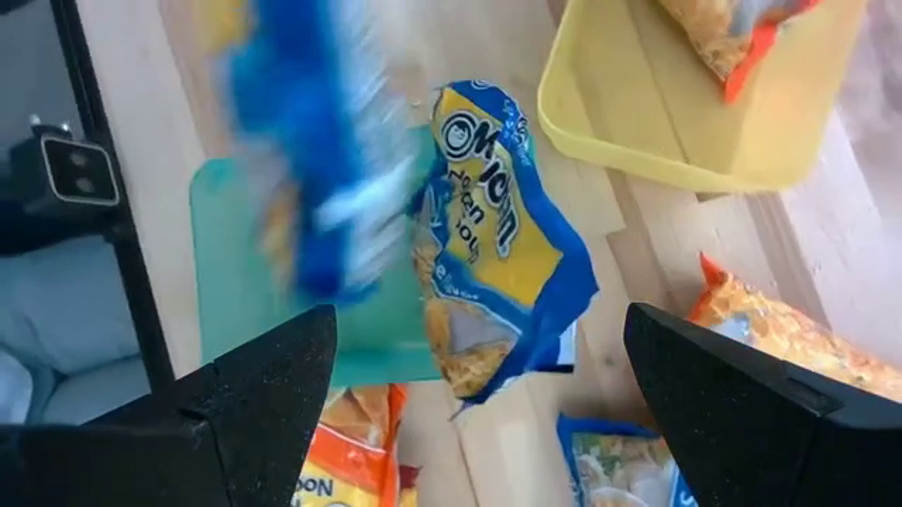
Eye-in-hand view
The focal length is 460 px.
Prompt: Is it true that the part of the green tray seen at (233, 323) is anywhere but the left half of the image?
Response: no

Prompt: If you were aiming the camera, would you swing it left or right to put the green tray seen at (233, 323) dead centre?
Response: left

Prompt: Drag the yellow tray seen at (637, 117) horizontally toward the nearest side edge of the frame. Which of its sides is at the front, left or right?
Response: right

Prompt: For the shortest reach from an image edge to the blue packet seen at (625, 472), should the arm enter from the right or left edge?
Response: right

